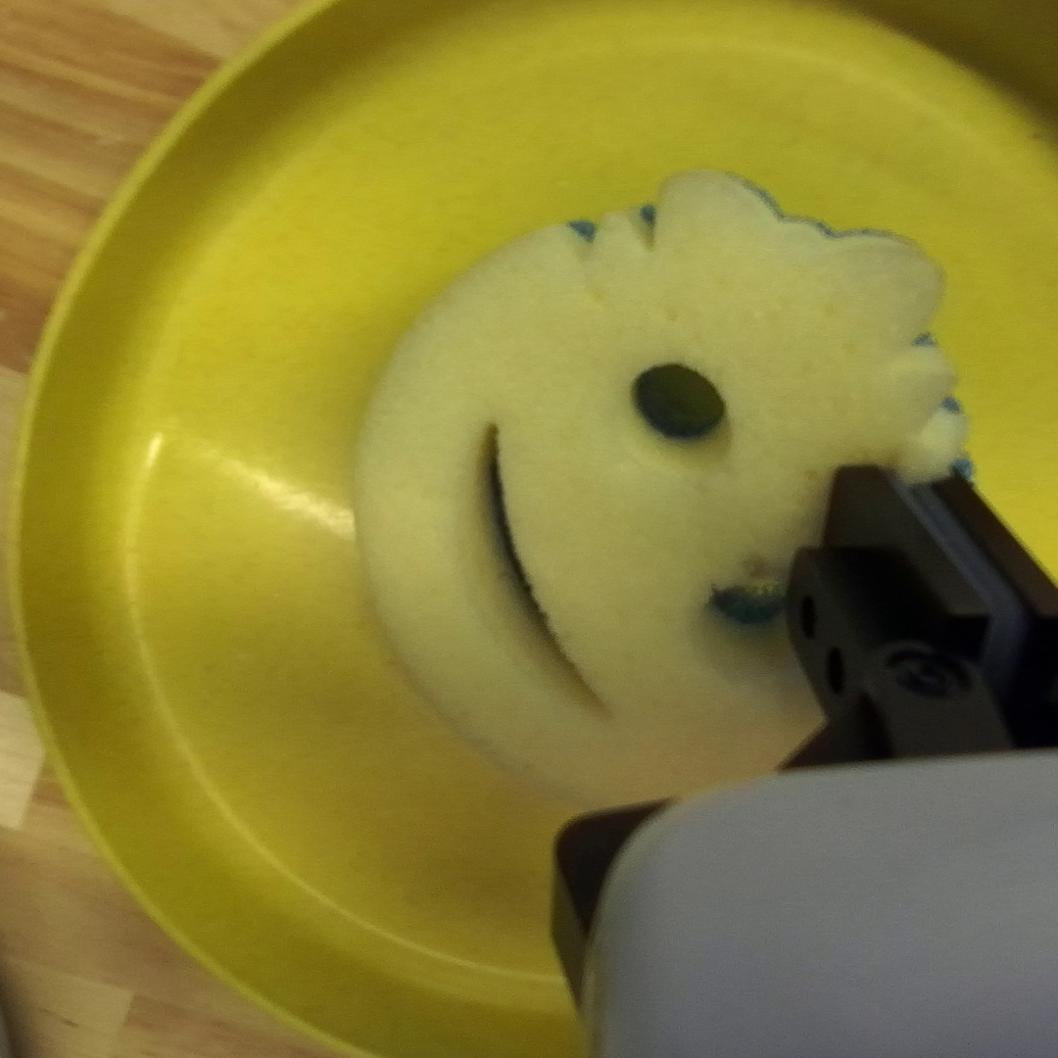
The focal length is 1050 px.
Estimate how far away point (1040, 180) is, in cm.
19.8
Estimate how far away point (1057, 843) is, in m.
0.073
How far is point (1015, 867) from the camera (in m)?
0.072
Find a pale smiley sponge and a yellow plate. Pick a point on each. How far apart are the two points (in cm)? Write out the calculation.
Pale smiley sponge: at (676, 358), depth ≈ 15.8 cm
Yellow plate: at (983, 126), depth ≈ 19.5 cm
Gap across the image ≈ 8.0 cm
Depth gap = 19.5 - 15.8 = 3.7 cm
Straight-line distance = √(gap across the image² + depth gap²) = √(8.0² + 3.7²) = 8.8 cm
